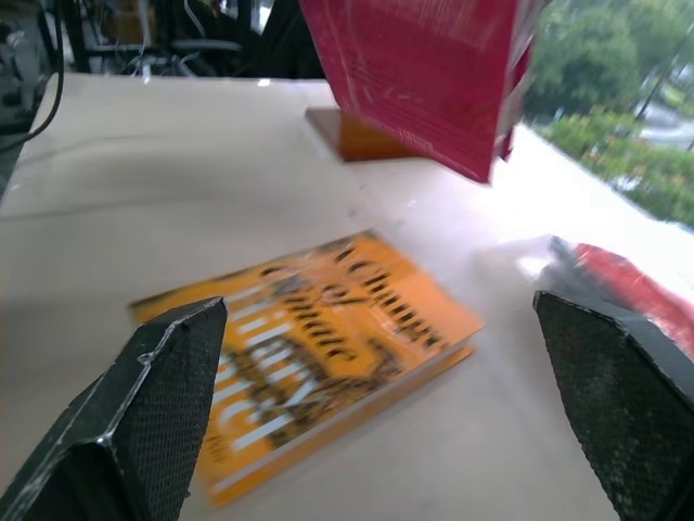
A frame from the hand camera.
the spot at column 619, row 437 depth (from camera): 7.0cm
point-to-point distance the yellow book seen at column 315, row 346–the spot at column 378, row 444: 6.8cm
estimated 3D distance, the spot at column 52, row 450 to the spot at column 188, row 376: 2.6cm
